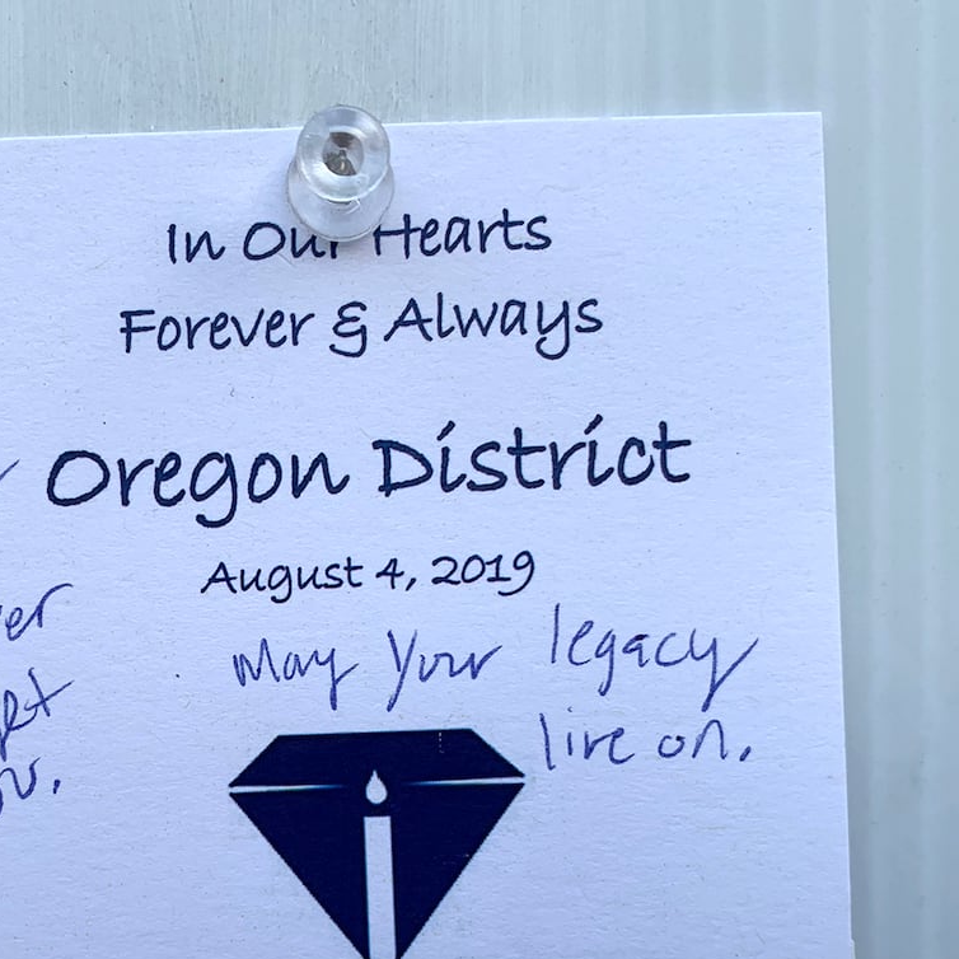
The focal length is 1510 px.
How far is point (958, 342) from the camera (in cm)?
13.5
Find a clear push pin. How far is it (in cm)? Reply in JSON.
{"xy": [342, 173], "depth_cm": 13.2}
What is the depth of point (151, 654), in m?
0.135
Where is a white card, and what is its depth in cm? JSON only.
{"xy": [352, 656], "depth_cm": 13.5}
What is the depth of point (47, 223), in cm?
13.4
